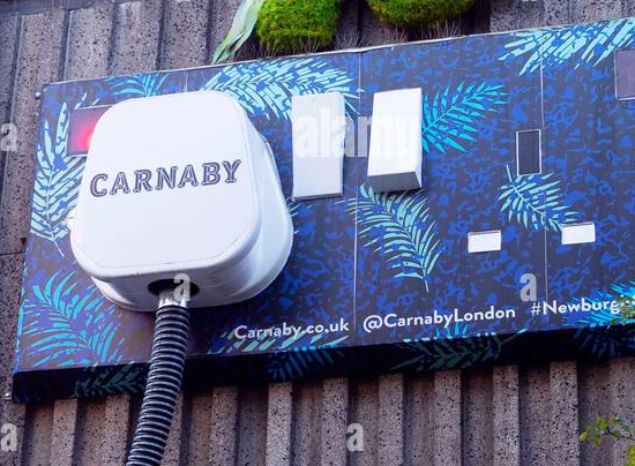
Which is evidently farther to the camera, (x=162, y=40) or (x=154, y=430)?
(x=162, y=40)

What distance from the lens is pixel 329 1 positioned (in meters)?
11.0

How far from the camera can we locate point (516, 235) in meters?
9.96

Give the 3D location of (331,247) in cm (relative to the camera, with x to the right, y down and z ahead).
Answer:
(8, 8, 1022)

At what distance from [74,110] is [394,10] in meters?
1.95

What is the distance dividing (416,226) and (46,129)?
242 centimetres

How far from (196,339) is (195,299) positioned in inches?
10.8

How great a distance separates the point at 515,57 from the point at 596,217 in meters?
1.13

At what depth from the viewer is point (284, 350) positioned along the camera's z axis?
10.1 m

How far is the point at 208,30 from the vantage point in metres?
11.5

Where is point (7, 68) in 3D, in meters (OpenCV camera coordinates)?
(-1.91, -1.02, 11.81)

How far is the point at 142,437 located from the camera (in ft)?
31.8

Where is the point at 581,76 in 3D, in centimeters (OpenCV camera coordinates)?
(143, -85, 1029)

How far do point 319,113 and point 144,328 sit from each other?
5.02 feet

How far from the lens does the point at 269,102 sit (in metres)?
10.7

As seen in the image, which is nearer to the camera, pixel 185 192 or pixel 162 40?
pixel 185 192

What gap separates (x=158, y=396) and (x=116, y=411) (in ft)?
2.87

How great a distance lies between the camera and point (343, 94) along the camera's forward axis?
10657 millimetres

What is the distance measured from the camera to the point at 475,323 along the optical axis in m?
9.83

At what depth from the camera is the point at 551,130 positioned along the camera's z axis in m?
10.2

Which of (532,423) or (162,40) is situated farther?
(162,40)
